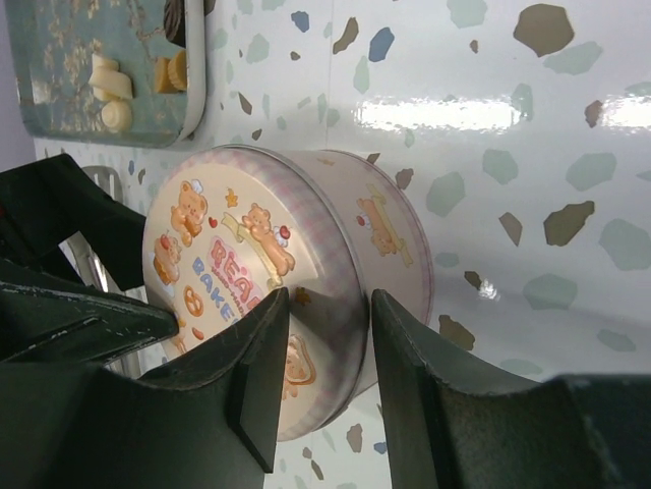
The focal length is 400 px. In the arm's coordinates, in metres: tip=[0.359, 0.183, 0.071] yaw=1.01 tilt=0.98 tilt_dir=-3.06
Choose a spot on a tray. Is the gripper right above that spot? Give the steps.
Tray: at (118, 30)
Where the gripper would land: (329, 298)
Gap right in the picture: about -0.285 m
Gap up in the picture: about 0.177 m
Picture right, in the arm's axes = (cos(yaw), sin(yaw)) = (cos(1.01), sin(1.01)) = (0.532, 0.847)
Picture up, in the arm's axes = (-sin(yaw), cos(yaw)) = (-0.847, 0.532)
Move = gap right * picture right + gap up * picture up = -0.285 * (0.532, 0.847) + 0.177 * (-0.847, 0.532) = (-0.302, -0.147) m
New position = tip + move = (0.359, 0.183) + (-0.302, -0.147) = (0.057, 0.036) m
Length of the move = sqrt((-0.302)^2 + (-0.147)^2) = 0.336 m
Lined up (within 0.02 m)? 0.336 >= 0.02, so no
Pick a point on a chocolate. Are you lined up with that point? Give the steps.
Chocolate: at (177, 19)
Where the gripper would land: (329, 298)
Gap right in the picture: about -0.166 m
Gap up in the picture: about 0.151 m
Picture right, in the arm's axes = (cos(yaw), sin(yaw)) = (cos(1.01), sin(1.01)) = (0.532, 0.847)
Picture up, in the arm's axes = (-sin(yaw), cos(yaw)) = (-0.847, 0.532)
Move = gap right * picture right + gap up * picture up = -0.166 * (0.532, 0.847) + 0.151 * (-0.847, 0.532) = (-0.216, -0.060) m
New position = tip + move = (0.359, 0.183) + (-0.216, -0.060) = (0.143, 0.123) m
Length of the move = sqrt((-0.216)^2 + (-0.060)^2) = 0.224 m
Lined up (within 0.02 m)? 0.224 >= 0.02, so no
